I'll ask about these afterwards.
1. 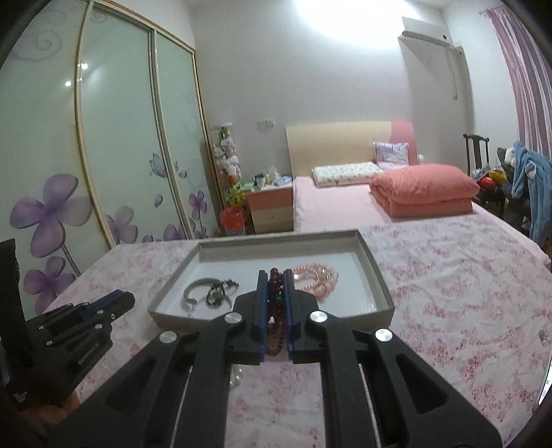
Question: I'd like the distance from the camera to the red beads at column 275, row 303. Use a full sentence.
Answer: The red beads at column 275, row 303 appear at a camera distance of 0.11 metres.

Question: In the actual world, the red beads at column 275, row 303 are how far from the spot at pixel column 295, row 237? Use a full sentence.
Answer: The Euclidean distance from the red beads at column 275, row 303 to the spot at pixel column 295, row 237 measures 0.30 metres.

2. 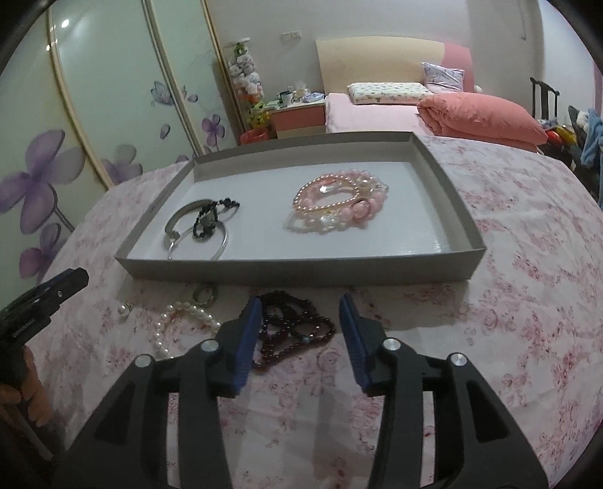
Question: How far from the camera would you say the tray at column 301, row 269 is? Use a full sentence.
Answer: The camera's distance to the tray at column 301, row 269 comes out to 0.15 metres.

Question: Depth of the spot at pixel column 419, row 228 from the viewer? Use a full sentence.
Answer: Looking through the camera, the spot at pixel column 419, row 228 is about 0.19 metres away.

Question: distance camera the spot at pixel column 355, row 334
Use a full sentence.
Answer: Along the camera's viewing axis, the spot at pixel column 355, row 334 is 0.08 metres out.

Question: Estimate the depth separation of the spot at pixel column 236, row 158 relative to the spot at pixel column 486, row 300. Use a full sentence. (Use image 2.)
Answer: The distance from the camera to the spot at pixel column 236, row 158 exceeds that to the spot at pixel column 486, row 300 by 0.19 metres.

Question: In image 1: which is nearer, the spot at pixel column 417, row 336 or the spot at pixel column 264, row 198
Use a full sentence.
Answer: Comparing the spot at pixel column 417, row 336 and the spot at pixel column 264, row 198, the smaller distance from the camera belongs to the spot at pixel column 417, row 336.

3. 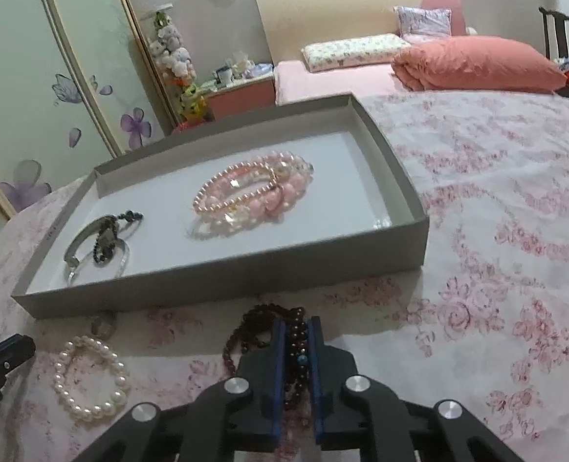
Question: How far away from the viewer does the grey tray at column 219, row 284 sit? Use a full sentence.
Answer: The range from the camera to the grey tray at column 219, row 284 is 0.16 metres.

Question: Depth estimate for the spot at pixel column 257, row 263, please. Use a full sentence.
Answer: The spot at pixel column 257, row 263 appears at a camera distance of 0.15 metres.

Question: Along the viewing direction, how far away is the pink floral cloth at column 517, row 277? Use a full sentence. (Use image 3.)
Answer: The scene depth at the pink floral cloth at column 517, row 277 is 0.13 metres.

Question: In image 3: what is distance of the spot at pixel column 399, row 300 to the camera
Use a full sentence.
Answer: Seen from the camera, the spot at pixel column 399, row 300 lies at a depth of 0.14 metres.

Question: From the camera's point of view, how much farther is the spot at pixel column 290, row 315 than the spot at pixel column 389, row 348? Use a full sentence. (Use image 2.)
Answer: The camera's distance to the spot at pixel column 290, row 315 is greater than its distance to the spot at pixel column 389, row 348 by 0.08 metres.

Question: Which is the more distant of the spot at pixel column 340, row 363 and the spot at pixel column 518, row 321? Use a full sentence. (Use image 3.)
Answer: Looking at the spot at pixel column 340, row 363 and the spot at pixel column 518, row 321, the one further back is the spot at pixel column 518, row 321.

